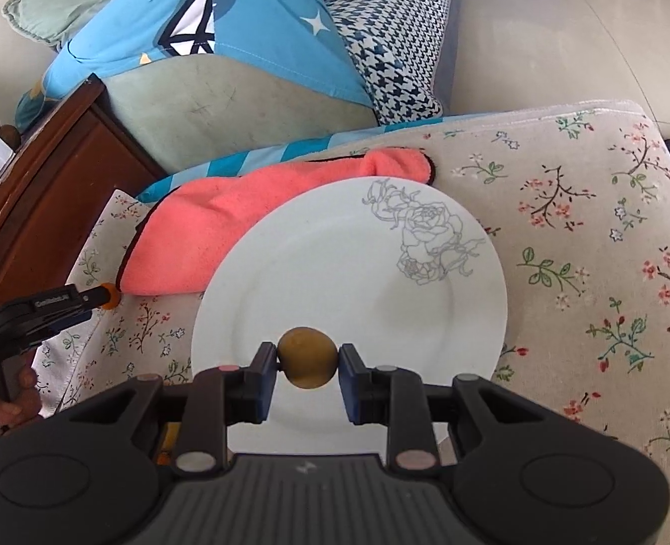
(1) distance from camera to point (x=274, y=146), in mm? No need to be exact.
Solution: around 404 millimetres
(2) distance from camera to point (x=359, y=415), in mm? No need to be exact.
Solution: around 97 millimetres
(3) distance from camera to point (x=571, y=220), in mm? No need to be exact.
Solution: around 204 millimetres
(4) distance from camera to point (x=134, y=121), in mm? No need to be exact.
Solution: around 419 millimetres
